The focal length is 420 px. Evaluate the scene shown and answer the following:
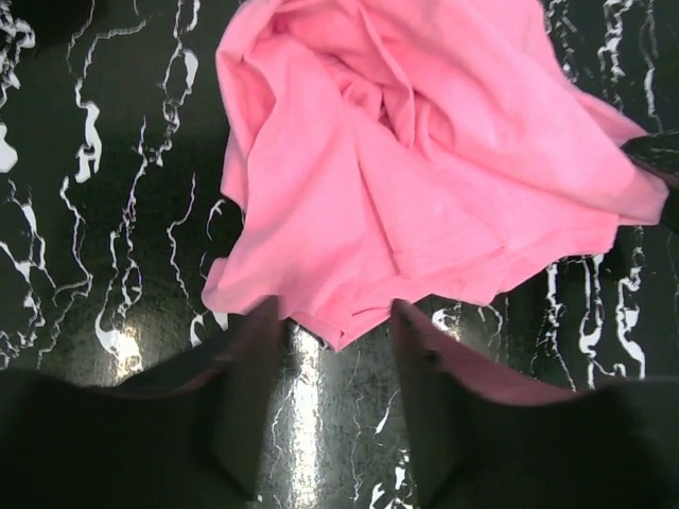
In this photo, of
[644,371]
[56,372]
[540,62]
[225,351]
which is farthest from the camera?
[644,371]

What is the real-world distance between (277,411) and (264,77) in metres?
0.210

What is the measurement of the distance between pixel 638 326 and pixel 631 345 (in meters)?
0.018

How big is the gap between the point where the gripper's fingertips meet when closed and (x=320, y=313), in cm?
10.9

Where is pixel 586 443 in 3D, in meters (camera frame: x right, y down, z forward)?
(0.023, 0.018, 0.039)

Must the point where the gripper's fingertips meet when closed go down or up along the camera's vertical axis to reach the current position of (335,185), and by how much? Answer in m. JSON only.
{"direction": "up", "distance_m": 0.065}

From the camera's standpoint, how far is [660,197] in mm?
295

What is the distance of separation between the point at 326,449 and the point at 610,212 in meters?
0.264

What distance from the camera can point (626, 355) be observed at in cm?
33.6

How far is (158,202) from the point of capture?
26.4 cm

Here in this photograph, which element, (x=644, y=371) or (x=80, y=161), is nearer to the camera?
(x=80, y=161)

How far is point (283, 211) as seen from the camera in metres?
0.250

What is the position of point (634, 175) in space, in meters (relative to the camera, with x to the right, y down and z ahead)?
(0.198, -0.056, 0.275)

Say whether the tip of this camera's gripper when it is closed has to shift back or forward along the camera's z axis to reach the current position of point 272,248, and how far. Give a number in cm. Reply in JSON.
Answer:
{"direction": "forward", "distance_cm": 9.4}

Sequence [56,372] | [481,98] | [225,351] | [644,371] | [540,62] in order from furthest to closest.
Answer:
[644,371]
[540,62]
[481,98]
[56,372]
[225,351]

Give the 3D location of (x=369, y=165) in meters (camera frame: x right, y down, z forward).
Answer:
(0.018, -0.059, 0.265)

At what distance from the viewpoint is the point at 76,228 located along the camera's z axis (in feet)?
0.823

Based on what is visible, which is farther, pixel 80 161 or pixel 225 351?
pixel 80 161

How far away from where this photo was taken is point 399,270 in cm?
28.2

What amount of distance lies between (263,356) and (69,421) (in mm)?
82

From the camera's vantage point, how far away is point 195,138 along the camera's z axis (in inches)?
10.85

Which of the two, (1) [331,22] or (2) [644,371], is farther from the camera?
(2) [644,371]

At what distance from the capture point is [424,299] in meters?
0.300

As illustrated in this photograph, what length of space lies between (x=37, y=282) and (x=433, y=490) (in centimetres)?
25.4

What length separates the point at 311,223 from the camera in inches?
9.88

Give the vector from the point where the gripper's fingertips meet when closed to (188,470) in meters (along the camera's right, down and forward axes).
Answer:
(-0.023, 0.015, -0.084)

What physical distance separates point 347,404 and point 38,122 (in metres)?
0.265
